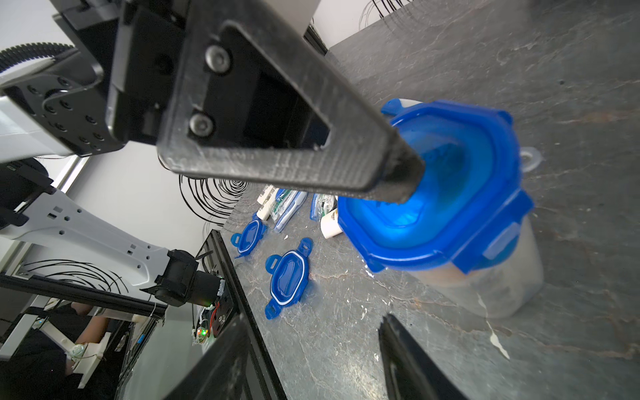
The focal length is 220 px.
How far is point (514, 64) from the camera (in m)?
0.259
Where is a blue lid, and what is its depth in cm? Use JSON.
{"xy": [465, 204], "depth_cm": 8.3}
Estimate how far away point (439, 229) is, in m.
0.087
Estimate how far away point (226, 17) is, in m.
0.069
